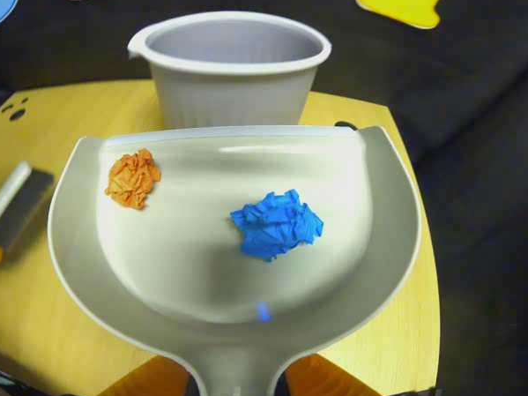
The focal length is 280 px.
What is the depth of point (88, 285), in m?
0.14
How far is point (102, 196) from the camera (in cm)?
18.8
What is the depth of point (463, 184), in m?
0.48
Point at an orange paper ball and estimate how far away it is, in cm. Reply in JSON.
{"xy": [133, 177], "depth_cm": 18.6}
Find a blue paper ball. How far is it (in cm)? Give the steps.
Location: (277, 223)
Edges: (241, 239), (310, 209)
Apparent size = √((310 − 241)² + (239 − 209)²) = 75 px
Physical size ≈ 4.9 cm
Depth = focal length × physical size / apparent size = 280 × 4.9 / 75 = 18.3 cm
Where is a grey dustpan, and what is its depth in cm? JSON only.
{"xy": [199, 272], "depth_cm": 17.1}
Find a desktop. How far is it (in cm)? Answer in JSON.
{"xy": [23, 316], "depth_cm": 31.6}
